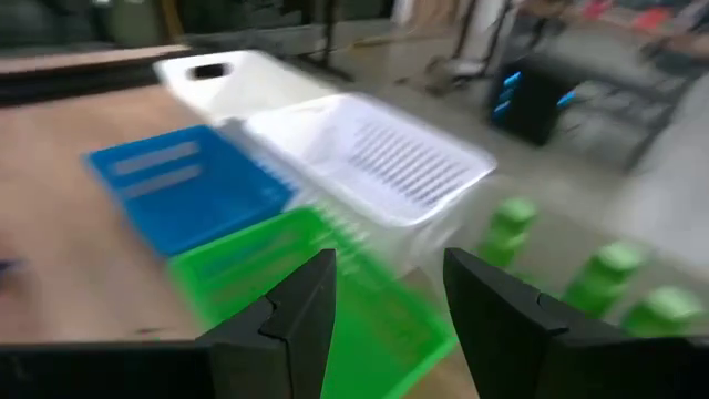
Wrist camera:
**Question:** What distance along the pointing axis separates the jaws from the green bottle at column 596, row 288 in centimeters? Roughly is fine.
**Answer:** 10 cm

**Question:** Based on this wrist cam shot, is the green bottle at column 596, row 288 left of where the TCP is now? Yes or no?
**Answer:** No

